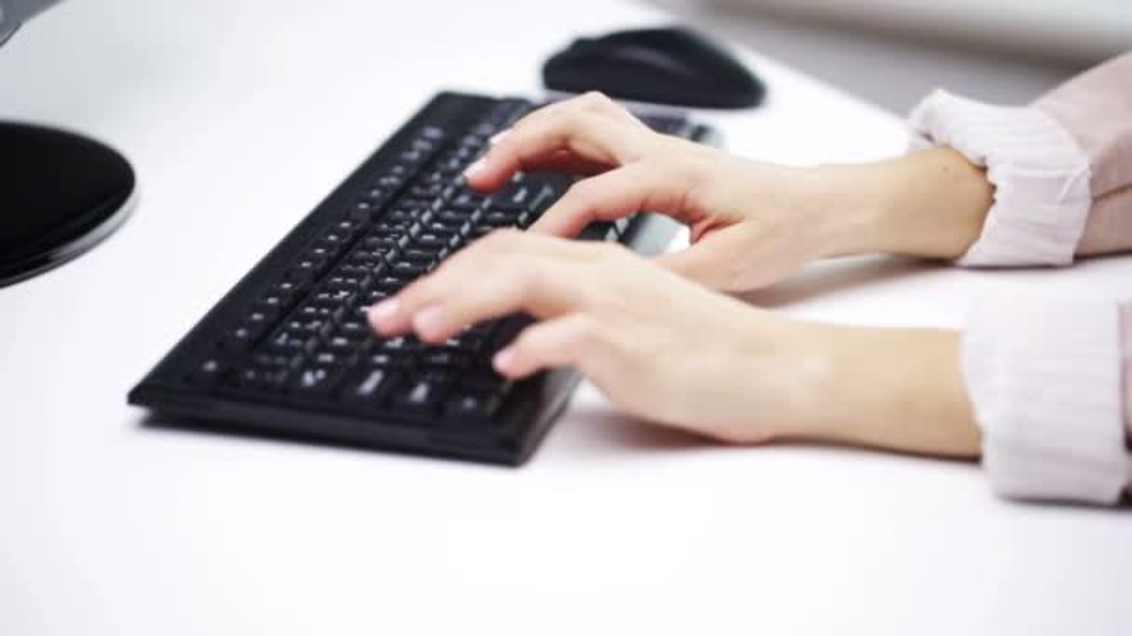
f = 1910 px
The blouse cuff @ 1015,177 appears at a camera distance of 36.4 inches.
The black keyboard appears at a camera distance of 34.9 inches.
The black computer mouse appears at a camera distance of 45.2 inches.
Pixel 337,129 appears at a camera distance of 44.5 inches.
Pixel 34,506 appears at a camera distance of 30.4 inches.
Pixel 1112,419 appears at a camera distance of 29.5 inches.
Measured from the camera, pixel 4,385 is 33.6 inches away.
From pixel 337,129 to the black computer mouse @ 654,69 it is 7.6 inches.
